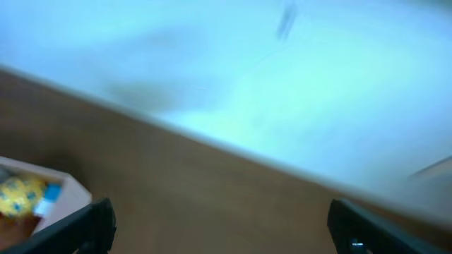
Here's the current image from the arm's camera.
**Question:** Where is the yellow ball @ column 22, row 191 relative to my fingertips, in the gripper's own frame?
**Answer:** The gripper should go 0.339 metres to the left, 0.187 metres down and 0.227 metres forward.

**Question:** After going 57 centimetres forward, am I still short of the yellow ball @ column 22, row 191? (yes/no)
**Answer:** no

